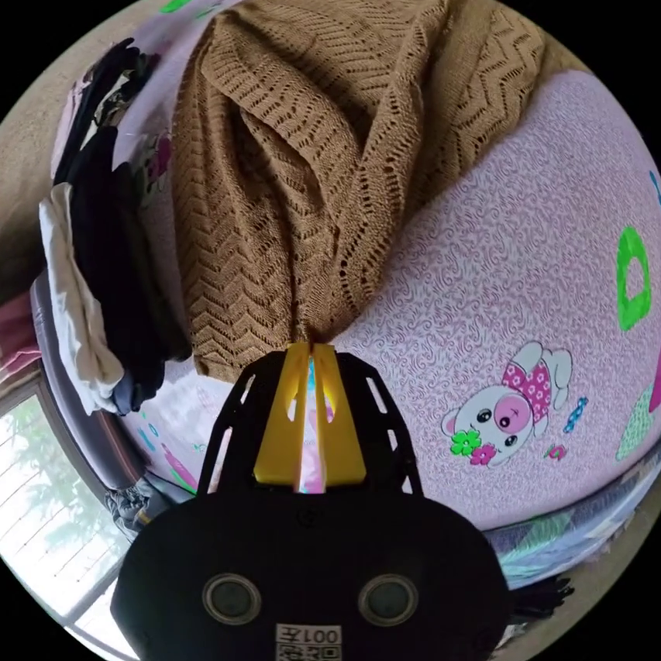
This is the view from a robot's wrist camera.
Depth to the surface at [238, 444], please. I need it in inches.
2.5 in.

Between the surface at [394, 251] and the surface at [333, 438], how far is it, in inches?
That's roughly 5.4 in.

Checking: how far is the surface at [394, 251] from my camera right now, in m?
The camera is 0.154 m from the surface at [394, 251].

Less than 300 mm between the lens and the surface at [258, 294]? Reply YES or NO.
YES

